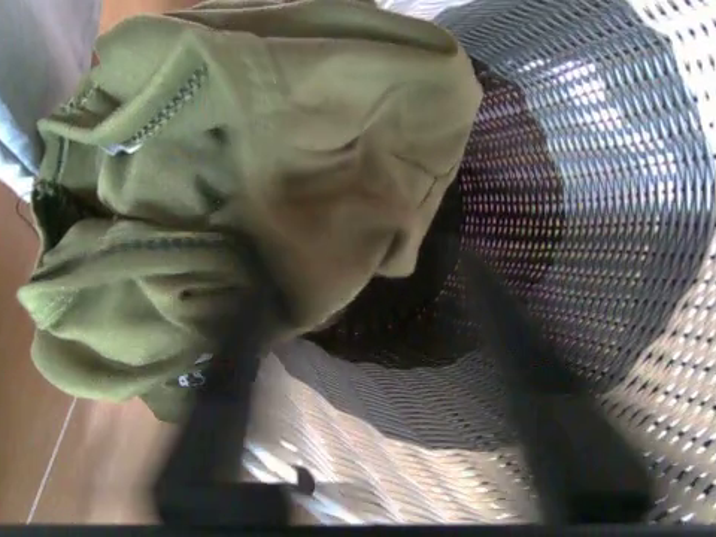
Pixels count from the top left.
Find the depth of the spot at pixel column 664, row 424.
Approx. 35.4 centimeters.
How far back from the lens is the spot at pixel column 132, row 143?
Approx. 13.1 centimeters.
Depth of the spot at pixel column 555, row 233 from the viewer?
Approx. 58.9 centimeters.
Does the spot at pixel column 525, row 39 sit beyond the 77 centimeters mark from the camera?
No.
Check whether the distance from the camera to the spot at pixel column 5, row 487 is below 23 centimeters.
No.
